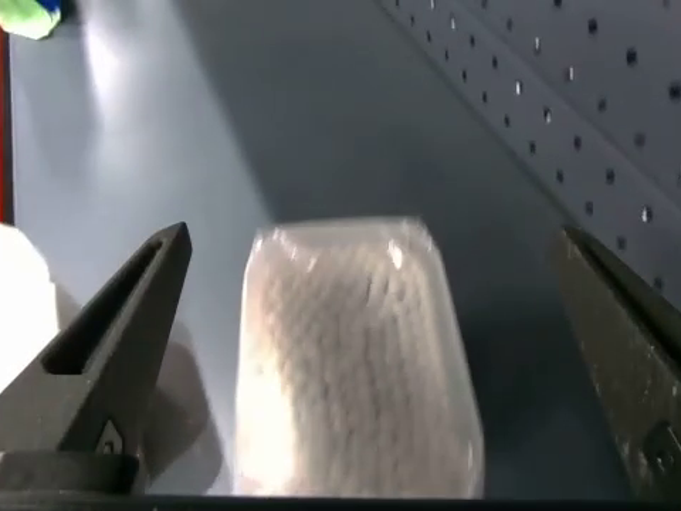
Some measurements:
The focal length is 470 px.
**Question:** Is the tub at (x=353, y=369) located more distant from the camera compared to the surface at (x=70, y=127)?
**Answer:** No

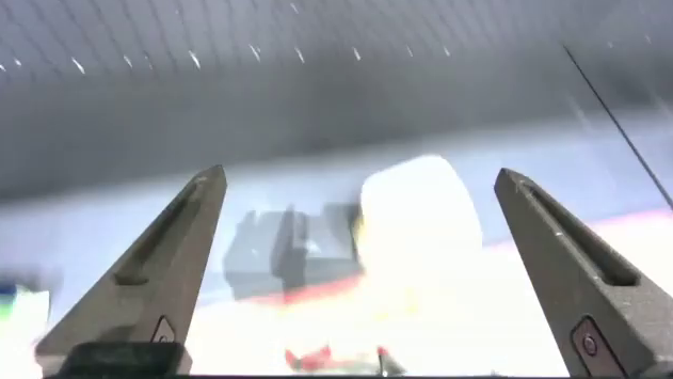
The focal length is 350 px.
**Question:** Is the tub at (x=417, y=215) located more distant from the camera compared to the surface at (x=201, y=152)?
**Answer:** No

